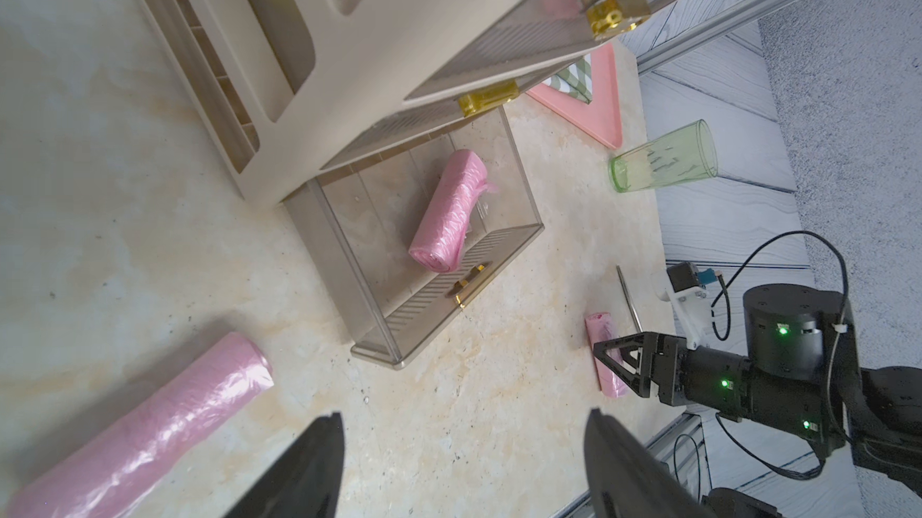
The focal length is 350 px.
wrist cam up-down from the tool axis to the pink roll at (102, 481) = down by 0.07 meters
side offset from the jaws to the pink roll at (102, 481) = left by 0.15 meters
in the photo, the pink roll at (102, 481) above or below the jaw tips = below
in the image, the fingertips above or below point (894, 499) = above
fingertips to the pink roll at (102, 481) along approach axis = 0.03 meters
